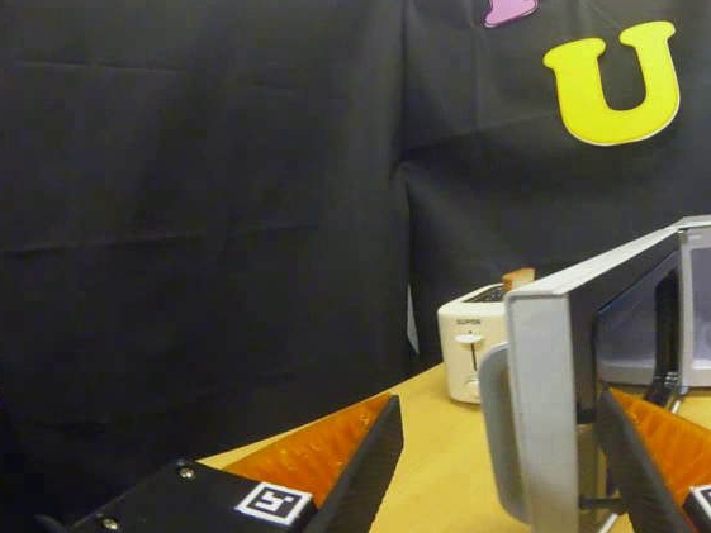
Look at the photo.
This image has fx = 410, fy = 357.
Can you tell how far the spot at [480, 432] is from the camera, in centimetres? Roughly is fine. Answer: 43 centimetres.
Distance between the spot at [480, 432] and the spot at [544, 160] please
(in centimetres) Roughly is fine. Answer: 66 centimetres.
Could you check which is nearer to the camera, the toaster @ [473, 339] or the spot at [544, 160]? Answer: The toaster @ [473, 339].
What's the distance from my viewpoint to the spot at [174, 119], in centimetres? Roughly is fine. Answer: 75 centimetres.
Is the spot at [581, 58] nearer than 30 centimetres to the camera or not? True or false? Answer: False.
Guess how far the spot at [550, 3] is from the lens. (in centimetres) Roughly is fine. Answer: 73 centimetres.
